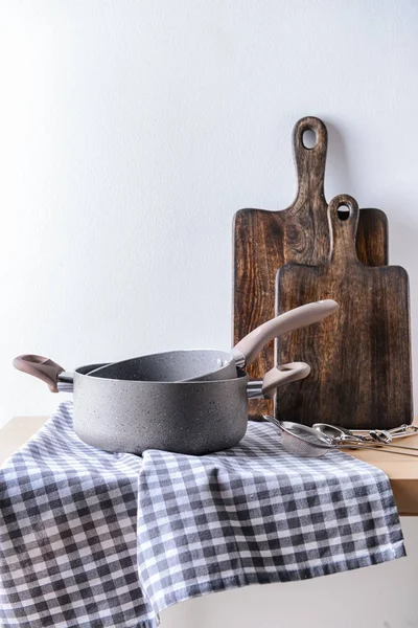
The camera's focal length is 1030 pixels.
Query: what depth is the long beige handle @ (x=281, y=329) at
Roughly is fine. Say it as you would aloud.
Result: one hundred thirty-nine centimetres
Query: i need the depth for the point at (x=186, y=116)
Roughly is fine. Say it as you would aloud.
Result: one hundred sixty-one centimetres
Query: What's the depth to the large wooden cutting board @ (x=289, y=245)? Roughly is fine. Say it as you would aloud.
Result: one hundred fifty-six centimetres
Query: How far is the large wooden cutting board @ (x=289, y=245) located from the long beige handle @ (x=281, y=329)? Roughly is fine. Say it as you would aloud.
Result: twenty-one centimetres
